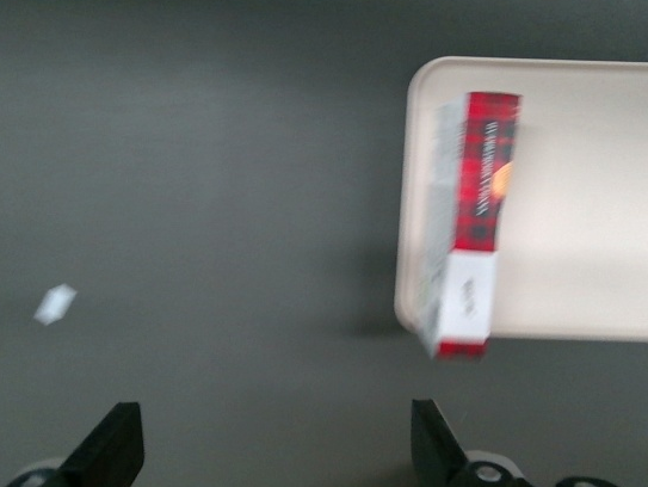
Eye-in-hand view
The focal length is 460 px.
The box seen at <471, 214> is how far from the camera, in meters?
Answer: 0.315 meters
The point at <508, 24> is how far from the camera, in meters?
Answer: 0.425 meters
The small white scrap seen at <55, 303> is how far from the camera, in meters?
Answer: 0.461 meters
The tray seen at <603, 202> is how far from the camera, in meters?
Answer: 0.455 meters
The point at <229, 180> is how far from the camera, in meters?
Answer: 0.444 meters
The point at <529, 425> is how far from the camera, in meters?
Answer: 0.495 meters
